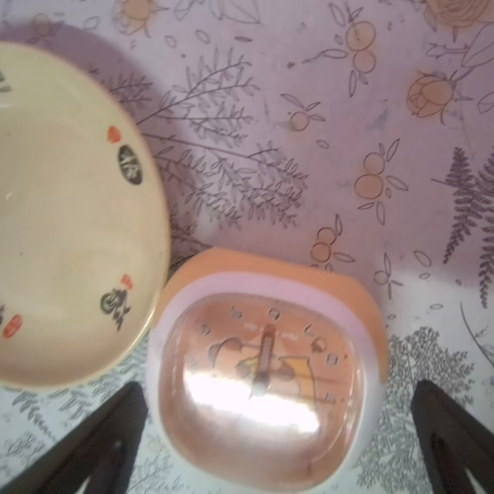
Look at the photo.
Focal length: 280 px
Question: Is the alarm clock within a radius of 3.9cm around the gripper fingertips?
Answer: yes

